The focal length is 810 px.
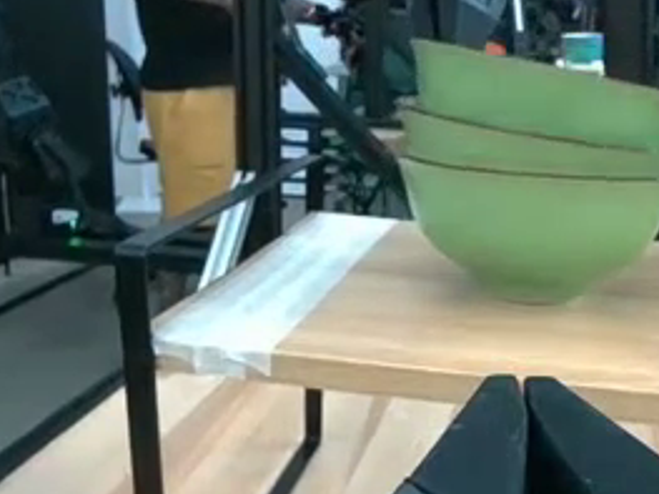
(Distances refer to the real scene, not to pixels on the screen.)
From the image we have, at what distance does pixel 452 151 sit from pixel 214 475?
0.274 metres

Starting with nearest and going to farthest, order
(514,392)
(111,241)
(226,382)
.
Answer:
(514,392), (226,382), (111,241)

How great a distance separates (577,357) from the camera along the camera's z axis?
271 mm

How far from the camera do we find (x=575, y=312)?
0.311 metres

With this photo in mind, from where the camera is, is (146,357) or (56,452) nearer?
(146,357)

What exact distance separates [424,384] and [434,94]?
107 mm

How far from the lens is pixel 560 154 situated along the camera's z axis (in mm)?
272

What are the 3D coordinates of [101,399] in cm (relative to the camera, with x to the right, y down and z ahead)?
(-14.9, 10.3, 57.0)

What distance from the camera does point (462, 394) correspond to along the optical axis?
26.1 cm

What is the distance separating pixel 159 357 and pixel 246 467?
0.699ft

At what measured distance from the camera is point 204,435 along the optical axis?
520 millimetres

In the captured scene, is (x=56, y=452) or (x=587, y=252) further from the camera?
(x=56, y=452)

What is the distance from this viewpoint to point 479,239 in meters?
0.294

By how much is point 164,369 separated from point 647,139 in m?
0.187

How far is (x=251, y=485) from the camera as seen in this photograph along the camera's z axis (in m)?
0.464

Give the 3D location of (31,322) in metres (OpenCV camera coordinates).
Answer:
(-0.777, 0.204, 2.312)

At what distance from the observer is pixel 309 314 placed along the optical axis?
30.9cm
